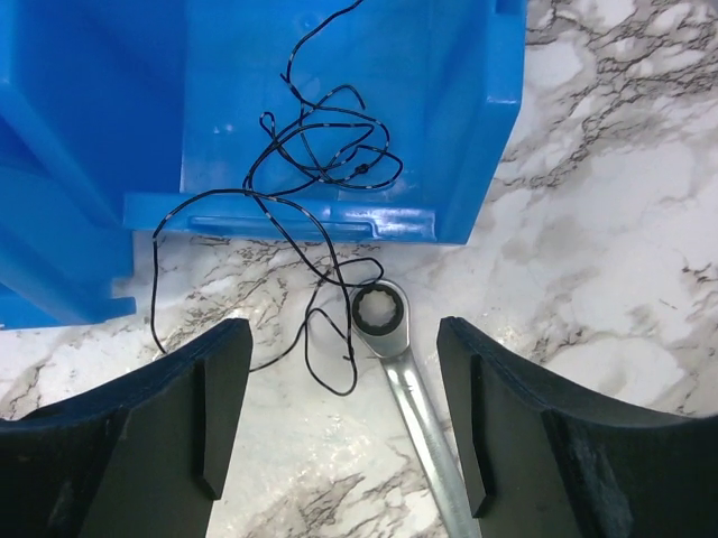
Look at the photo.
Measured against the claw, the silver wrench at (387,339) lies right.
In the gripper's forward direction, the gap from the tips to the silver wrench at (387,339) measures 4 cm.
